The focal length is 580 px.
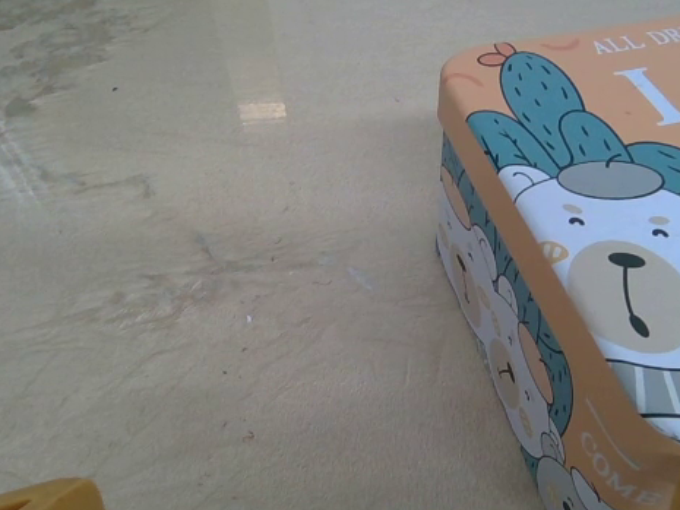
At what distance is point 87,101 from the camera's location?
302 mm

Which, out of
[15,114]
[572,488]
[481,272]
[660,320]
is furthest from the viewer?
[15,114]

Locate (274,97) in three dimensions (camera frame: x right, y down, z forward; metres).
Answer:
(-0.032, -0.078, 0.292)

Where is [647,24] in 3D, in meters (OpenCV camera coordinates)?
(0.093, -0.070, 0.171)

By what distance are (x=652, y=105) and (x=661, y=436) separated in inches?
3.66

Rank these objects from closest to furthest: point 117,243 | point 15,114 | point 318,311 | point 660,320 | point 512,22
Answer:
point 660,320
point 318,311
point 117,243
point 15,114
point 512,22

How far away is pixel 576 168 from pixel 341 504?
10.7 centimetres

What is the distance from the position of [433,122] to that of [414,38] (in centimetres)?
7.7

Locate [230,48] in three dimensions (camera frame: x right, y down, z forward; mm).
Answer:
(-60, -113, 327)

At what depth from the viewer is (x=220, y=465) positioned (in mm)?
166

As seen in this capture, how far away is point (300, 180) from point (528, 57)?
11.3 cm

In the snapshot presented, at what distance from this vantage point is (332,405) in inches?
6.91

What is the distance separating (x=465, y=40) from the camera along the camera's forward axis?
0.315m

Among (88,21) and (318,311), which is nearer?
(318,311)

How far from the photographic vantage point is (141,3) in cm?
37.1

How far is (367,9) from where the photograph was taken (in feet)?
1.135

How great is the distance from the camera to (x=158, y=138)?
276 mm

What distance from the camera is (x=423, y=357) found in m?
0.184

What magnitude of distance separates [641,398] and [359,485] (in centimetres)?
9.1

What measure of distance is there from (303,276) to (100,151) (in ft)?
0.418

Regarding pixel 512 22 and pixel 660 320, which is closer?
pixel 660 320

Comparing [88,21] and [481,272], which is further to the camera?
[88,21]

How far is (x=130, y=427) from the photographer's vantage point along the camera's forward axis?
17.7 cm
